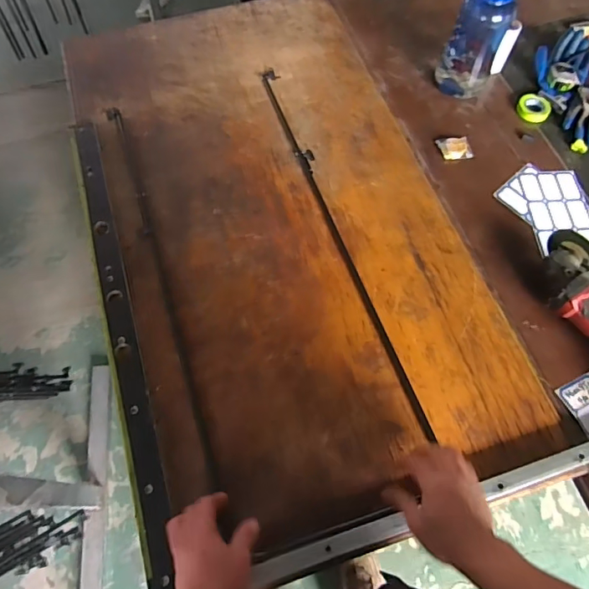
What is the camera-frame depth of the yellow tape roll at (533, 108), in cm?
99.9
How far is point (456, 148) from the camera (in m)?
0.93
